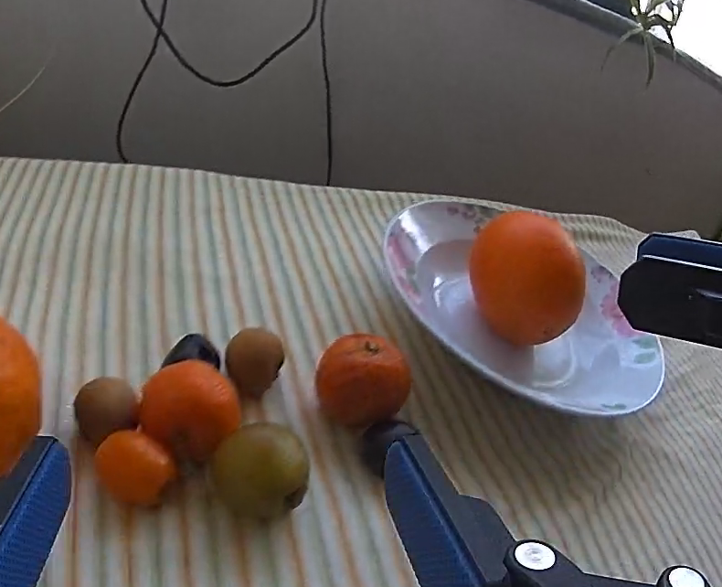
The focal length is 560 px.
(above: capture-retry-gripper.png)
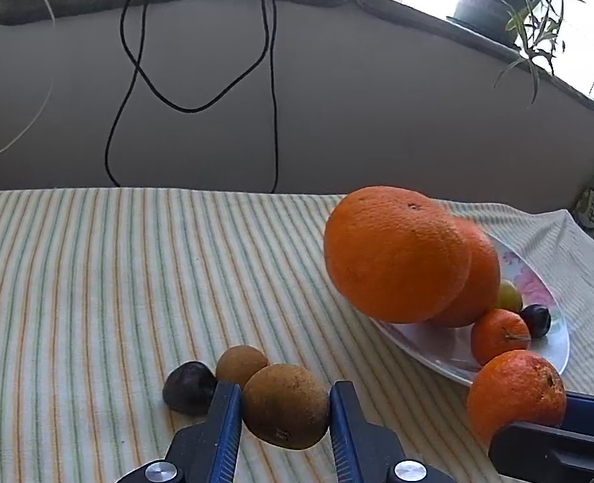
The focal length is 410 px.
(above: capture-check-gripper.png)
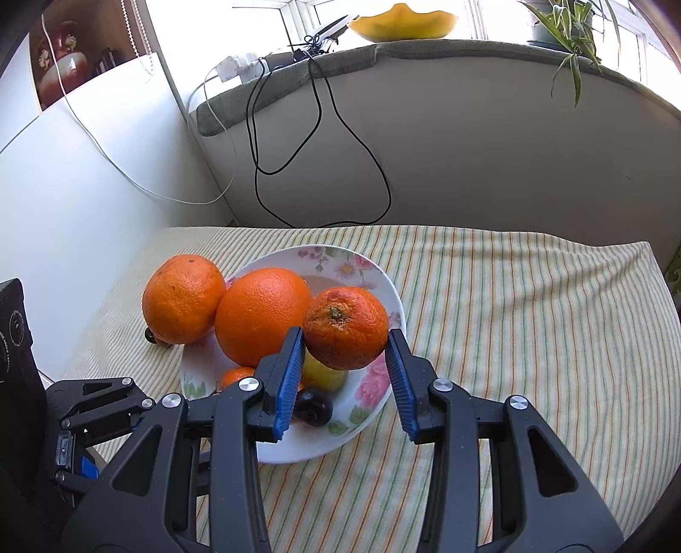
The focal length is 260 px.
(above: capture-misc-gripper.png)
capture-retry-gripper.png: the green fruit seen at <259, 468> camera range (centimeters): 18
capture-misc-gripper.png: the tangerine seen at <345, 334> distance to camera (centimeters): 10
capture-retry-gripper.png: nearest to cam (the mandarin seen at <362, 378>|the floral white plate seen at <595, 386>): mandarin
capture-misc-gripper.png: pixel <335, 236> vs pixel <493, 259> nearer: pixel <493, 259>
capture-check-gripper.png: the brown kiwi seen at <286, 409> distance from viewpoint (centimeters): 11
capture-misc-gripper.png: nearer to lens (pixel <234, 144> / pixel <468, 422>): pixel <468, 422>
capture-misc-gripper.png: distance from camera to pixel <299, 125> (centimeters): 41
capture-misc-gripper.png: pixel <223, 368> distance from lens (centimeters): 19
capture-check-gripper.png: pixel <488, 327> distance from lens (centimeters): 22
